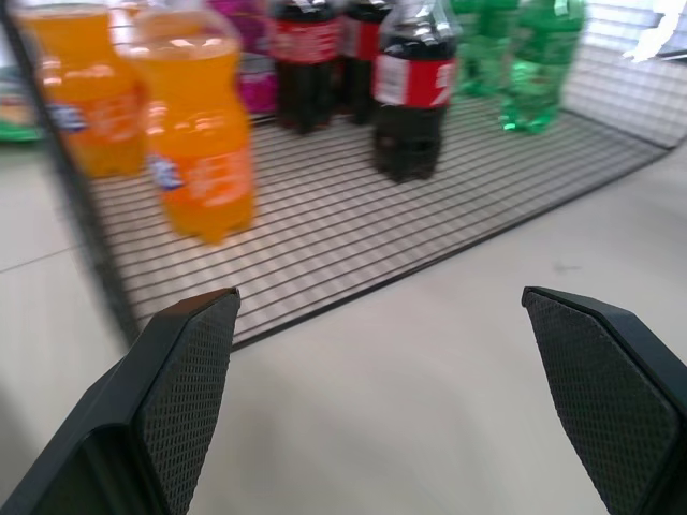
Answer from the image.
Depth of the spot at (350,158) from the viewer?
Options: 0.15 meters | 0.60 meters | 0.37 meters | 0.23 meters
0.37 meters
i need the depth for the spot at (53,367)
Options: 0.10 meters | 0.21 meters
0.21 meters
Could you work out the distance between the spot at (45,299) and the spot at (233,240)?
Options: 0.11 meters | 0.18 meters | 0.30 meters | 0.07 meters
0.11 meters
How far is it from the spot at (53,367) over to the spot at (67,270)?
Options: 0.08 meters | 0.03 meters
0.08 meters
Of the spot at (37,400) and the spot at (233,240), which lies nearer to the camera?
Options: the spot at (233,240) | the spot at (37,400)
the spot at (37,400)
